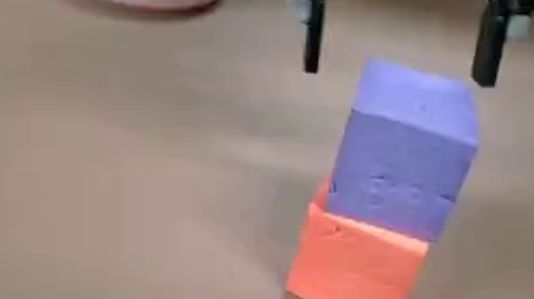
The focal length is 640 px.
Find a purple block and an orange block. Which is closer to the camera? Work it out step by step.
Purple block: pixel (410, 138), depth ≈ 28.6 cm
Orange block: pixel (355, 268), depth ≈ 32.5 cm
Depths: 28.6 < 32.5
Answer: purple block
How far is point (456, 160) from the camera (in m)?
0.287
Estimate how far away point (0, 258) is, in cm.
32.5
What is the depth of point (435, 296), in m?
0.371
